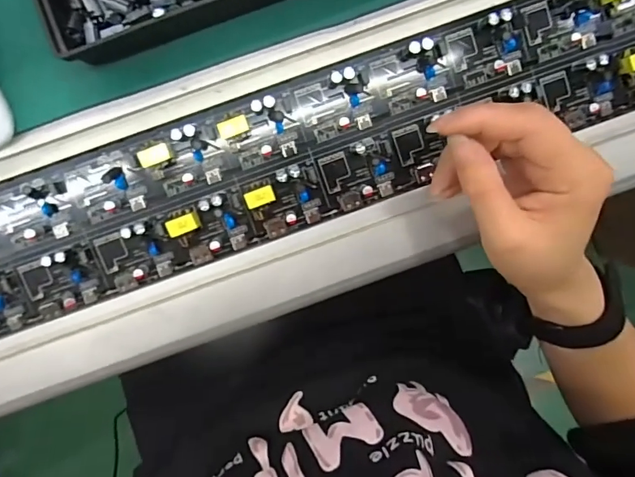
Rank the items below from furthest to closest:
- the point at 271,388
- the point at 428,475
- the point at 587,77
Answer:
the point at 271,388
the point at 587,77
the point at 428,475

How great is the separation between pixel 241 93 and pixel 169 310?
0.145 meters

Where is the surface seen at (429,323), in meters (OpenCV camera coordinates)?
(0.106, 0.080, 0.432)

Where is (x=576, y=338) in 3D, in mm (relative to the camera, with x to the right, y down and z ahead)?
(166, 63, 295)

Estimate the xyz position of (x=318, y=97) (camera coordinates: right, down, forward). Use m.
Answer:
(0.000, -0.091, 0.284)

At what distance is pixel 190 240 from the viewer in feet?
0.959

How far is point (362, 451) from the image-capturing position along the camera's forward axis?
289 millimetres

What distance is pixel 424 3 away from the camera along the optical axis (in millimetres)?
269

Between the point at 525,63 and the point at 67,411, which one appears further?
the point at 67,411

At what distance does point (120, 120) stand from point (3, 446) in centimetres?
116.5

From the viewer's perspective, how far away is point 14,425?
3.609ft

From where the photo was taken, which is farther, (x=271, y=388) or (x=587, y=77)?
(x=271, y=388)

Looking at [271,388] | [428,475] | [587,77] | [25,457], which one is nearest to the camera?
[428,475]

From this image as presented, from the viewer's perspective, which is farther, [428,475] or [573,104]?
[573,104]

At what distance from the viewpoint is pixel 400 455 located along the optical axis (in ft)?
0.898

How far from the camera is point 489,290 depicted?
0.314 metres

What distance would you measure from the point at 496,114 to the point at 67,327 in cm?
28.6

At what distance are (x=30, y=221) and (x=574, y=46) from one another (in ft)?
1.214

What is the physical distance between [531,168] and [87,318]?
0.920 ft

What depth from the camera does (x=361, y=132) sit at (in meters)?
0.289

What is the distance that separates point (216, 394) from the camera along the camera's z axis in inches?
18.23

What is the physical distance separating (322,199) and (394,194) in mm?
48

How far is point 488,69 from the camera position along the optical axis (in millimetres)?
284
